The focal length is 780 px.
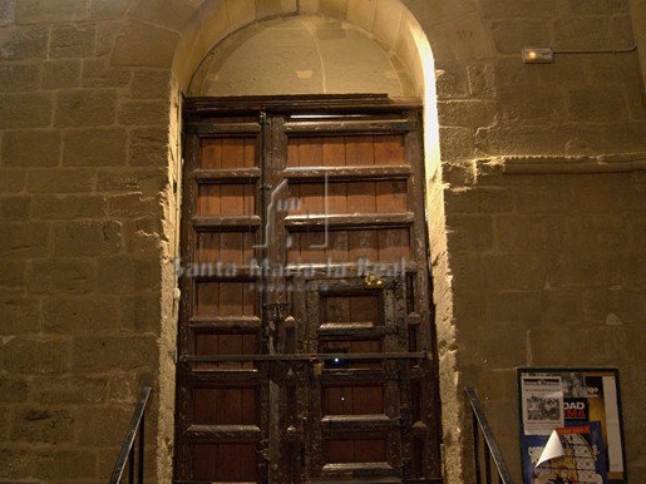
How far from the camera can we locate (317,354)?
4990mm

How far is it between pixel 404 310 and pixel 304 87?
1.80m

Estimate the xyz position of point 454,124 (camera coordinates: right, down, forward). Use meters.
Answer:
(0.81, -0.72, 4.82)

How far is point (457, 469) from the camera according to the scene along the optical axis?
4407 mm

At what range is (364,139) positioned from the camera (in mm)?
5528

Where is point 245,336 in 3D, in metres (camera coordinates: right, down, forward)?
(-0.51, 0.62, 5.07)

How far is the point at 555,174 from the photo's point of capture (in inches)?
187

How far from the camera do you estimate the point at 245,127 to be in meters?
5.47

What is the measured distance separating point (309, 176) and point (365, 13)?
1.29 m

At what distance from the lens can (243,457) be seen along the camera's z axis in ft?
16.0

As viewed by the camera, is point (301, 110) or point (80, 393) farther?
point (301, 110)

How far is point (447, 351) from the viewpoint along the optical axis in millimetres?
4620

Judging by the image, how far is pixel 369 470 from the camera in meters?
4.82

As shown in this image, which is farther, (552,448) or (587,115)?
(587,115)

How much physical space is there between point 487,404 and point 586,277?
3.10ft

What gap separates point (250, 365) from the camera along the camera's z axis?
5002 millimetres

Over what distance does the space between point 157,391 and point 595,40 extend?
3.46m

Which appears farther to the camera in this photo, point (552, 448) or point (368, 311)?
point (368, 311)

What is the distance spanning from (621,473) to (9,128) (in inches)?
161

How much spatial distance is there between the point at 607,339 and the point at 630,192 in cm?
90

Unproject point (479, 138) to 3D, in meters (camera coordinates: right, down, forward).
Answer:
(0.95, -0.63, 4.81)
